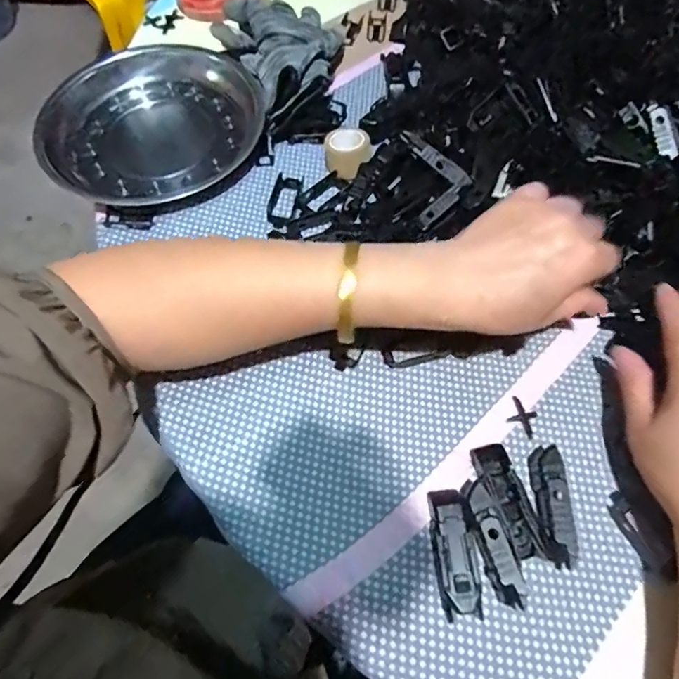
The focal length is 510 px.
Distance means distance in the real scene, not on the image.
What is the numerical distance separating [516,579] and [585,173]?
272 millimetres

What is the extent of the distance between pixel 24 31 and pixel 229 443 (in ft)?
7.79

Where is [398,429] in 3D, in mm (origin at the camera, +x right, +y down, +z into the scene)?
(38, 58, 336)

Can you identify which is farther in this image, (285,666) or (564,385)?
(285,666)

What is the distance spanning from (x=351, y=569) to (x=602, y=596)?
14.2 cm

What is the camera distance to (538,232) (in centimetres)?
27.2

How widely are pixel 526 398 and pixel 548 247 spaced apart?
0.382ft

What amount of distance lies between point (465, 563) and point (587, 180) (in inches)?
10.61

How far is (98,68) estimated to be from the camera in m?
0.46

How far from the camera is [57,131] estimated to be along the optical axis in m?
0.43

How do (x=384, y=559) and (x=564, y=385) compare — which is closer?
(x=384, y=559)

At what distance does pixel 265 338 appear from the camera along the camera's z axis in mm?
300

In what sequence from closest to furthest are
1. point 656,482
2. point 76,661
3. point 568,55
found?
point 76,661, point 656,482, point 568,55

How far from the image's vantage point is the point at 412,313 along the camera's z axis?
27.9cm

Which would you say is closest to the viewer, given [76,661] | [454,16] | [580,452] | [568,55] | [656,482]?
[76,661]

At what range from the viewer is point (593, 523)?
311 mm

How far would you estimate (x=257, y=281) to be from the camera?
285 millimetres

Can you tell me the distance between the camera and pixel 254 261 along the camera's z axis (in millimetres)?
286

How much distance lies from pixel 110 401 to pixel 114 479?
0.96 metres

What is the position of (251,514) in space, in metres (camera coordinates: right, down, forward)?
(-0.052, 0.103, 0.312)

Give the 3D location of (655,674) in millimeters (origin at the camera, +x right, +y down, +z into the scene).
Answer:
(162, 171, 270)

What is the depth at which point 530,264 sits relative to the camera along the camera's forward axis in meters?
0.27
